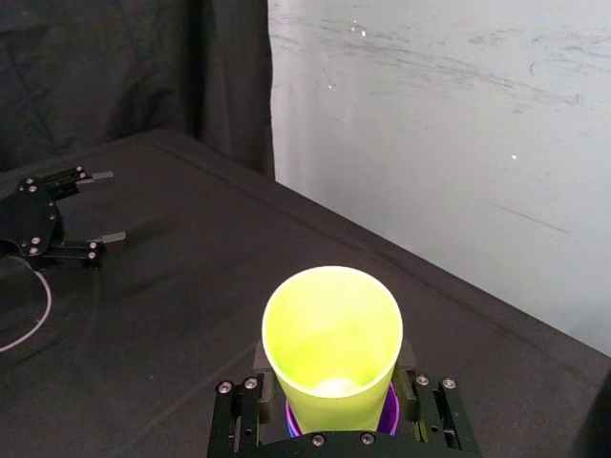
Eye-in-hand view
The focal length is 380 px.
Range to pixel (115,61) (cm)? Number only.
68.0
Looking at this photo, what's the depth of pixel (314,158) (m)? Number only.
0.929
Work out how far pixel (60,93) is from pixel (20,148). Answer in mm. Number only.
130
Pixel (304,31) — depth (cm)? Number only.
78.1
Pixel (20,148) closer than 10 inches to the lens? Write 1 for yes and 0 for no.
0
